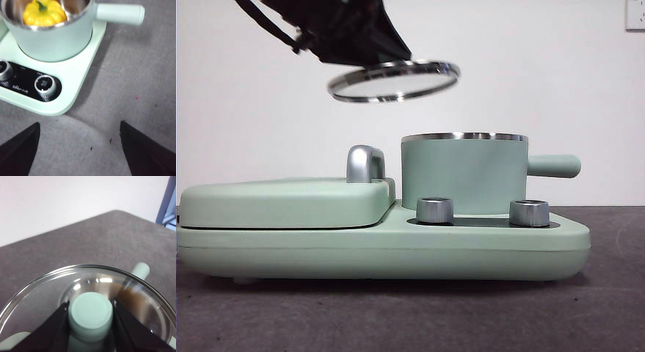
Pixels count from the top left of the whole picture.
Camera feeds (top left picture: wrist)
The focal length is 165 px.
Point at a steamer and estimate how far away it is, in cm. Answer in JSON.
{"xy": [55, 38], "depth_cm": 25.1}
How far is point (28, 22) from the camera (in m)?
0.291
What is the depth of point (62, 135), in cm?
30.3
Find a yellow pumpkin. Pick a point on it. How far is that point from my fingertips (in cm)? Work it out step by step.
Where the fingertips would meet: at (80, 127), depth ~ 12.3 cm
Yellow pumpkin: at (44, 13), depth ~ 29.1 cm
Ahead = object depth - fingertip depth = 29.1 - 12.3 = 16.8 cm
Right of the fingertips ~ -6.2 cm
Down from the fingertips ~ -15.9 cm
Straight-line distance = sqrt(ahead**2 + right**2 + down**2) = sqrt(16.8**2 + (-6.2)**2 + (-15.9)**2) = 23.9 cm
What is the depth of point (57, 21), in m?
0.291
